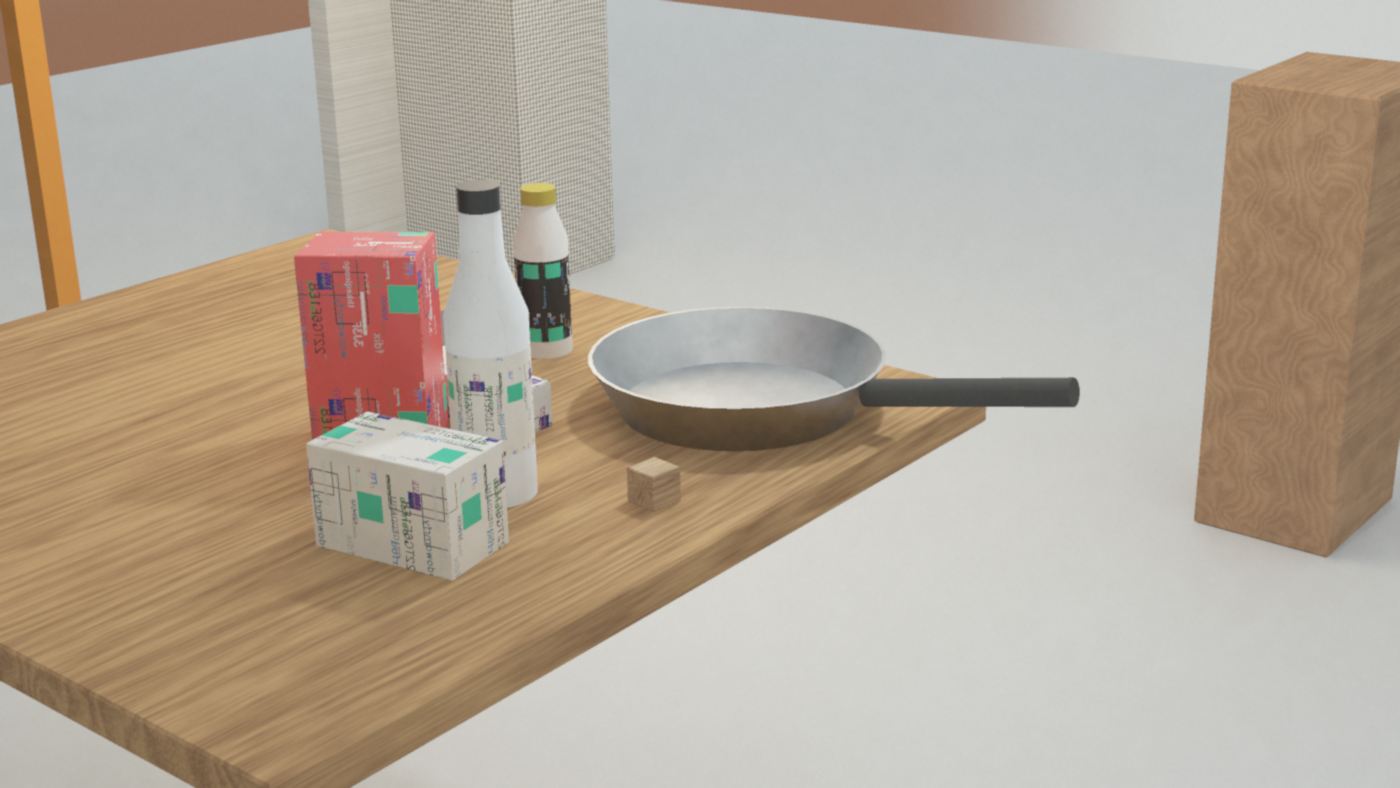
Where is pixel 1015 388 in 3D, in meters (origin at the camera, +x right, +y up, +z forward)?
(0.232, 0.004, 1.371)

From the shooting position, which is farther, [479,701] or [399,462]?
[399,462]

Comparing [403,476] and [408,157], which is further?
[408,157]

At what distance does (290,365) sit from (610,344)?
295mm

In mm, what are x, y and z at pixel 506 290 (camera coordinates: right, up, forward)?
(-135, 72, 1297)

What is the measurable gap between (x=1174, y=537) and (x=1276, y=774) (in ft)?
2.028

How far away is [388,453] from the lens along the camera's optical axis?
4.066 ft

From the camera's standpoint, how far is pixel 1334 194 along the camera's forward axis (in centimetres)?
244.2

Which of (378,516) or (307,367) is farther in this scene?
(307,367)

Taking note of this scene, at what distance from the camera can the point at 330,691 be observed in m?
1.102

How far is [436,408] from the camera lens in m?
1.441

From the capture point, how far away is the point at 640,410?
143.4 cm

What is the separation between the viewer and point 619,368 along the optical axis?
1.546m

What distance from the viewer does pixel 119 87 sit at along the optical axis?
5800 millimetres

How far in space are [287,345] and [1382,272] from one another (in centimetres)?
154.7

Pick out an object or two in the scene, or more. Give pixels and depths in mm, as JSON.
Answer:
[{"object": "box", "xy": [371, 328], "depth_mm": 1389}, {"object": "bottle", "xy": [543, 272], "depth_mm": 1606}]

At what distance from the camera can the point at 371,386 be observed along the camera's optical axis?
1.406 metres

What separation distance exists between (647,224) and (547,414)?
2.799 m
